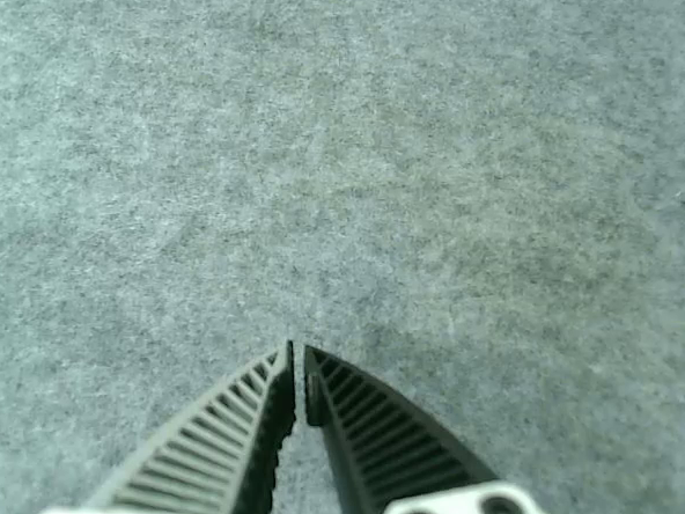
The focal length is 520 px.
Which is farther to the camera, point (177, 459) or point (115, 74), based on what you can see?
point (115, 74)

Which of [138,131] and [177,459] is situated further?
[138,131]

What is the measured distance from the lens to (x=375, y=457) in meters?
0.089

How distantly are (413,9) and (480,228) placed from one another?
95mm

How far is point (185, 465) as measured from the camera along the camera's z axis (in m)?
0.089

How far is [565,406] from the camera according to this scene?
7.08 inches

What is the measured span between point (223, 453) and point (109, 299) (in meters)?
0.114

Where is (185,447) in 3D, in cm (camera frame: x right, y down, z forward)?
(-2.8, 3.3, 9.2)

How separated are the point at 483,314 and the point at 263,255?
8.1 cm

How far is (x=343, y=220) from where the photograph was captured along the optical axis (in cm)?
19.4

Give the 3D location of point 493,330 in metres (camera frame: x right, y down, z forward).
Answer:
(0.053, 0.026, 0.184)

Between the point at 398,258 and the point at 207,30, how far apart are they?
0.391 feet

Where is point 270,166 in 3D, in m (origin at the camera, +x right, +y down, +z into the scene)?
(-0.027, -0.034, 0.199)

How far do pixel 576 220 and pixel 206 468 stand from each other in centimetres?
16.0

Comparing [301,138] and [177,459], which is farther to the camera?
[301,138]

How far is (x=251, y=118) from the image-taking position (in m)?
0.204

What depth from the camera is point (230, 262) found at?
0.190 m

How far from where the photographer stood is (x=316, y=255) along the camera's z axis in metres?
0.191

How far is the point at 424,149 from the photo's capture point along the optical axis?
0.660 ft

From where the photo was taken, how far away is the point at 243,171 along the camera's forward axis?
0.198 meters

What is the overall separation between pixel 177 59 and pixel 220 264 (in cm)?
8.5
